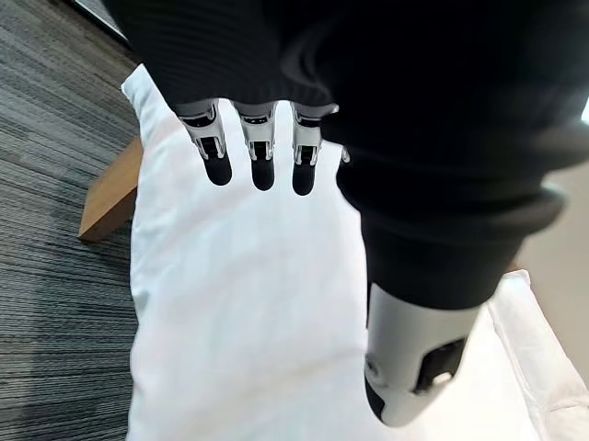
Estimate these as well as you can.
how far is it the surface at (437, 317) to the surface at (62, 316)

Estimated: 812 millimetres.

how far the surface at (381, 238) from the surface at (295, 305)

Estimated: 202 millimetres.

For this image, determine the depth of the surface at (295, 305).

I'd say 256 millimetres.

